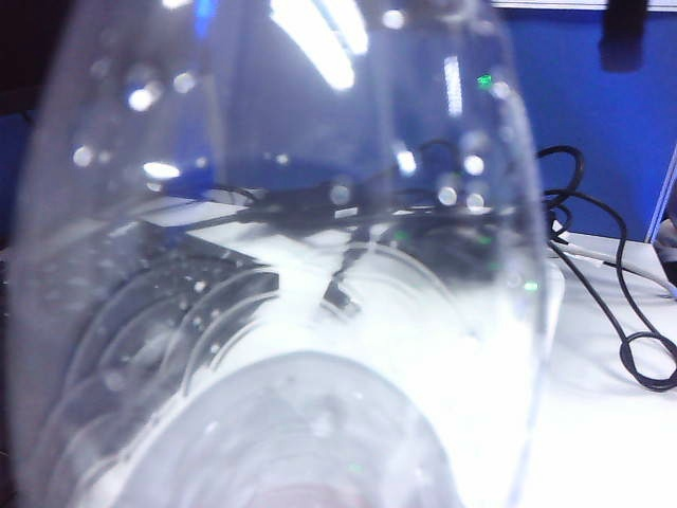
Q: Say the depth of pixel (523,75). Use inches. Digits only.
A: 20.5
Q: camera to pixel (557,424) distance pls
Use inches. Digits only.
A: 11.5
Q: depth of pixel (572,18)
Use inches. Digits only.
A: 19.2
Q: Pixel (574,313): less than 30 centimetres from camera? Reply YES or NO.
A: NO
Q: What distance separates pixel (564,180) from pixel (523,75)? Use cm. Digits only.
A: 12.7
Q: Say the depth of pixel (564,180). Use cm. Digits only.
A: 55.1
